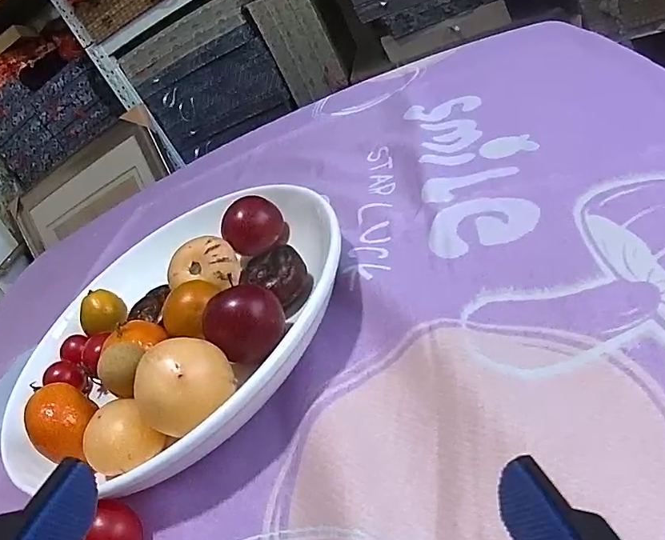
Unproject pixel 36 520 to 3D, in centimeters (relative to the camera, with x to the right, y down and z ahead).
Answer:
(-5.6, 4.6, 7.2)

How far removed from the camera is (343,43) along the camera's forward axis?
4.252 ft

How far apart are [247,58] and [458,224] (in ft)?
3.856

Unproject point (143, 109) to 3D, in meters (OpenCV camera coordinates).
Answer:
(-0.527, -0.472, 1.285)

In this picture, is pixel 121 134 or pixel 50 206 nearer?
pixel 121 134

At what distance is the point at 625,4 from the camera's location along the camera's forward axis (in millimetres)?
939

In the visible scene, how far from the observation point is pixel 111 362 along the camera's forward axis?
0.724 ft

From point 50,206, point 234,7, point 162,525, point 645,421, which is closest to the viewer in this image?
point 645,421

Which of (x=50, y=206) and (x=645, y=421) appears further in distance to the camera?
(x=50, y=206)

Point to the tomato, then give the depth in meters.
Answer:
[113, 533], 0.174 meters

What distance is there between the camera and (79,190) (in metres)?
1.392

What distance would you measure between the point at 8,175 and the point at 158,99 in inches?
28.65

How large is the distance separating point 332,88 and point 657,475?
52.22 inches

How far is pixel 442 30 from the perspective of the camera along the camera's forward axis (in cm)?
114.1

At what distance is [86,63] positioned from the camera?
1.306 meters

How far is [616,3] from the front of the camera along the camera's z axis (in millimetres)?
945

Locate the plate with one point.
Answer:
(321, 255)

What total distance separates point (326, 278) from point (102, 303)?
0.193m

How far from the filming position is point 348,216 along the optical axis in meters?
0.343
